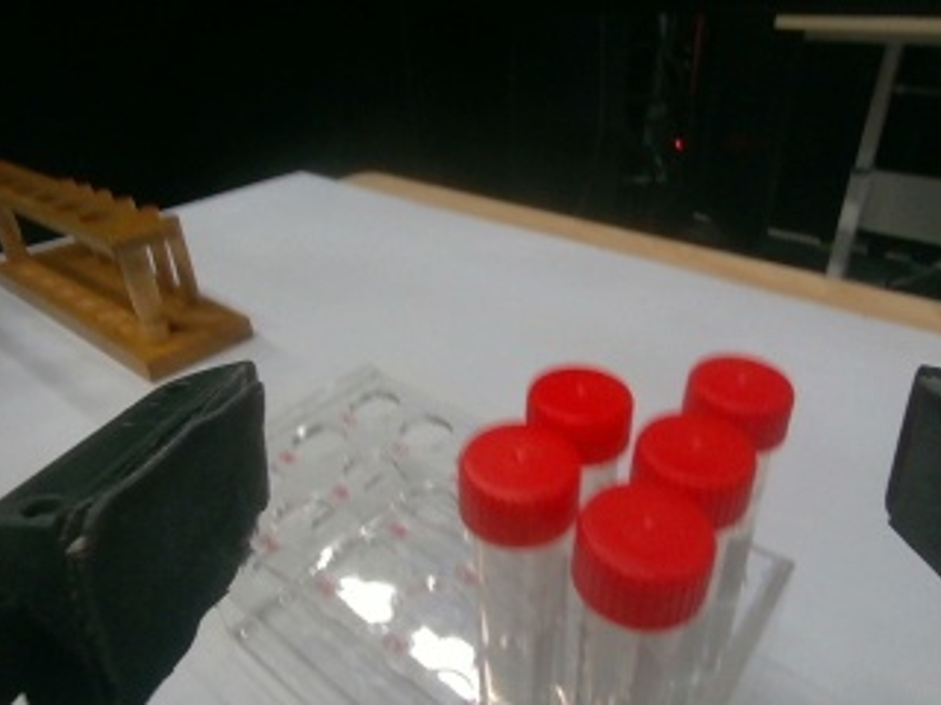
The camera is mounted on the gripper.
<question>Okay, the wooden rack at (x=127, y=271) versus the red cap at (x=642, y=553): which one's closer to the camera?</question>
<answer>The red cap.</answer>
